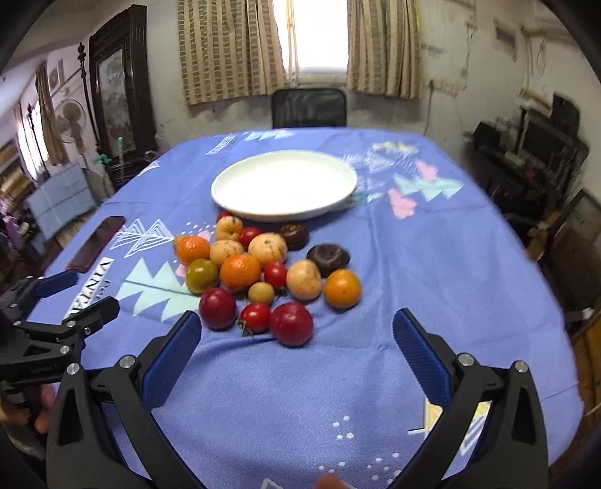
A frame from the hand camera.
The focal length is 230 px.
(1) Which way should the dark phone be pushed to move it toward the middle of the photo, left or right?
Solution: right
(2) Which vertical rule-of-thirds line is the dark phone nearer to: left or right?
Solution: left
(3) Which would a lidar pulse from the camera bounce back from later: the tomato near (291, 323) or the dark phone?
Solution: the dark phone
